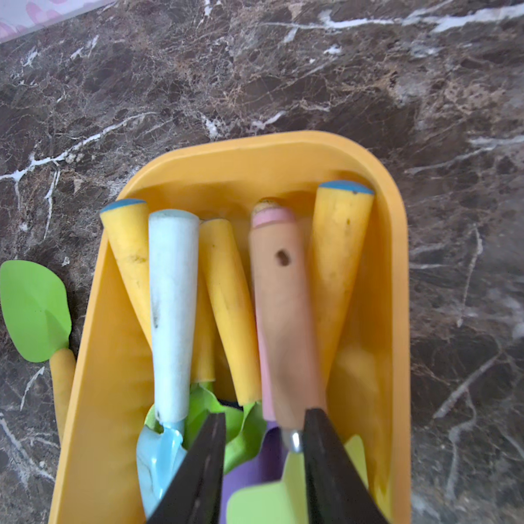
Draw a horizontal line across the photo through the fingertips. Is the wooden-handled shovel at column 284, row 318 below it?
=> No.
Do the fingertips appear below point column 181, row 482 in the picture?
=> No.
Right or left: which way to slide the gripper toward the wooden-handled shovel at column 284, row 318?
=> I'm going with right.
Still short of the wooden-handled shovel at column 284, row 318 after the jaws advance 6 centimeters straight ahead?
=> no
